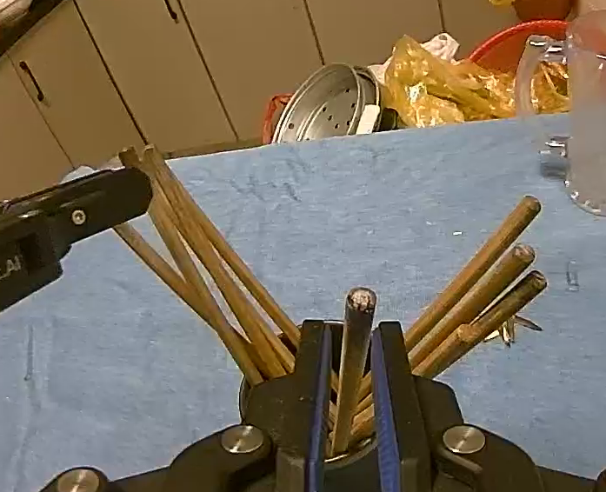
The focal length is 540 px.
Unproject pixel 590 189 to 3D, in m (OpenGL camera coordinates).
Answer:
(0.231, 0.042, -0.384)

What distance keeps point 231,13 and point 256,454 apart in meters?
1.53

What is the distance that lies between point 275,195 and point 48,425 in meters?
0.30

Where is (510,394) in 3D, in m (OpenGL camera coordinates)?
(0.133, -0.099, -0.322)

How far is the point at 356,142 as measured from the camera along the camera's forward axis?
53.8 cm

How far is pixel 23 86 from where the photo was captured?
127.7cm

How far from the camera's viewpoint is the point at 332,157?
0.53m

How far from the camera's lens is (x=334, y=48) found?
1472 millimetres

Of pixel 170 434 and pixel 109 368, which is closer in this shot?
pixel 170 434

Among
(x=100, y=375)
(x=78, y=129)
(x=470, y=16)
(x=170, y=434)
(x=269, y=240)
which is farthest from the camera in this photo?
(x=78, y=129)

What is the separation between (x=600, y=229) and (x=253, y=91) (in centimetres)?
139.5

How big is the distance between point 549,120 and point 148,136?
1.60 m

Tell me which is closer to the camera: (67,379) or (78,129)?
(67,379)

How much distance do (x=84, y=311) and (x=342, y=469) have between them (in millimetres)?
332

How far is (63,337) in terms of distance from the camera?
466mm

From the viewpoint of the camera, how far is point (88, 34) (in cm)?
152.6

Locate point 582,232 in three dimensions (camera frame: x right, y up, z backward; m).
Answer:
(0.222, 0.007, -0.386)

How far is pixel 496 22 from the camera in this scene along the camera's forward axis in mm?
1312

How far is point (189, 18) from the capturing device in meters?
1.46

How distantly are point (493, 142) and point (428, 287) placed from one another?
17.9cm

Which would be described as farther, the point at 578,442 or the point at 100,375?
the point at 100,375

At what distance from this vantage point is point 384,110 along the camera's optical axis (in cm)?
77.4

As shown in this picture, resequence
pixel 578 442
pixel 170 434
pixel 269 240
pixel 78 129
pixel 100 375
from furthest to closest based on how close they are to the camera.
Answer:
pixel 78 129, pixel 269 240, pixel 100 375, pixel 170 434, pixel 578 442
